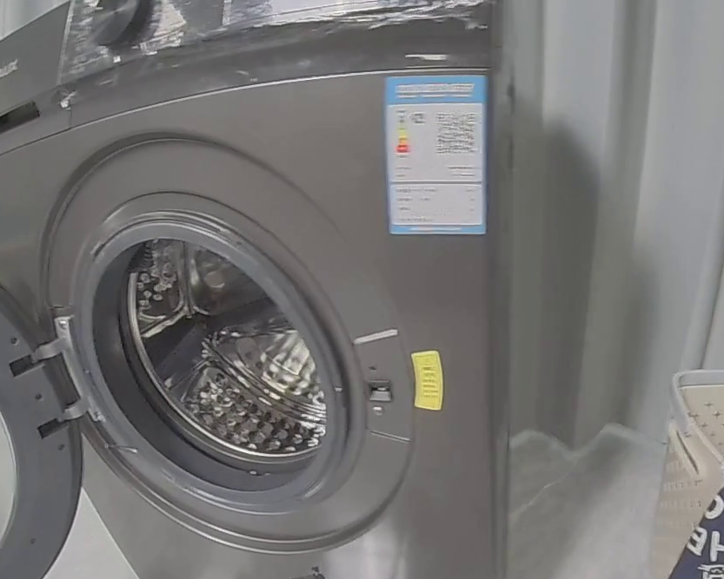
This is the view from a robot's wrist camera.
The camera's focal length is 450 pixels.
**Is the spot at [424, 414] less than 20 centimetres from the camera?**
no

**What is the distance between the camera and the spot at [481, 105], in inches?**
roughly 11.7 inches

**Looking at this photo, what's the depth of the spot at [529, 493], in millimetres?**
roughly 835 millimetres

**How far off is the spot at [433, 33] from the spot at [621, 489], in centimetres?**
roughly 91.1 centimetres

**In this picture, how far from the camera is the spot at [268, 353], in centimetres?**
roughly 79.9 centimetres

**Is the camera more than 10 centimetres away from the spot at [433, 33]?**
yes

